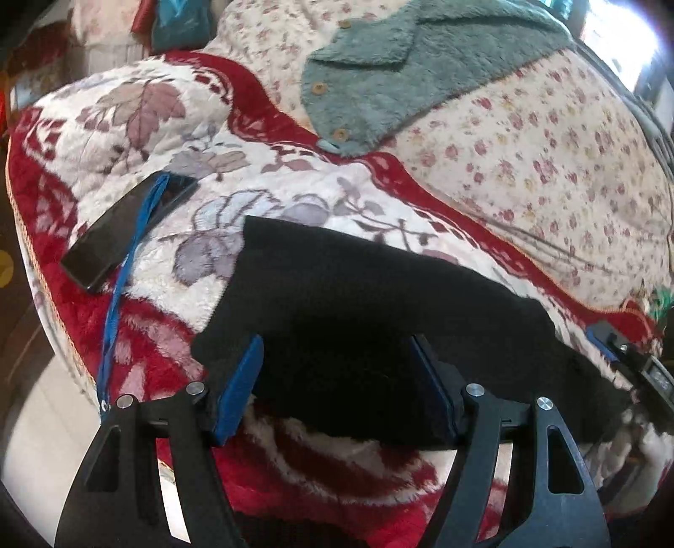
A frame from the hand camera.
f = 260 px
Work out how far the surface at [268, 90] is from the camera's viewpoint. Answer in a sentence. I'd estimate 44.4 cm.
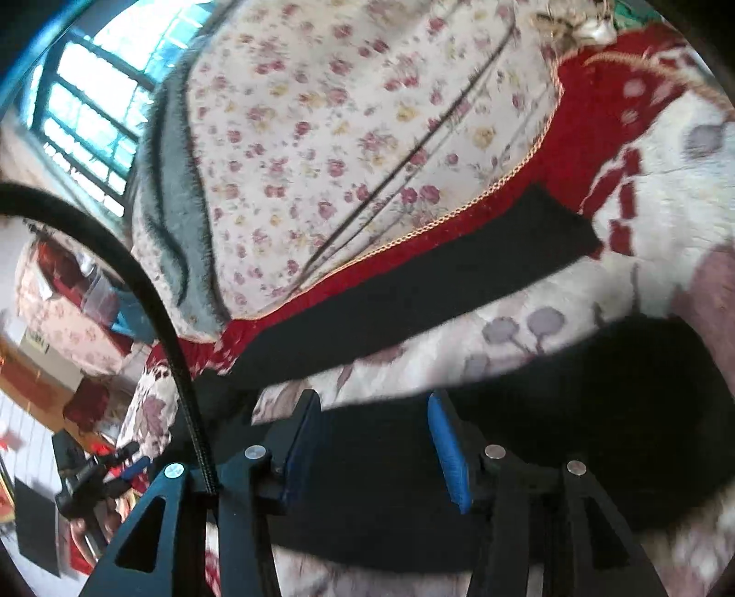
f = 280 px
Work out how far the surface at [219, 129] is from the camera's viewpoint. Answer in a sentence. I'd estimate 36.6 cm.
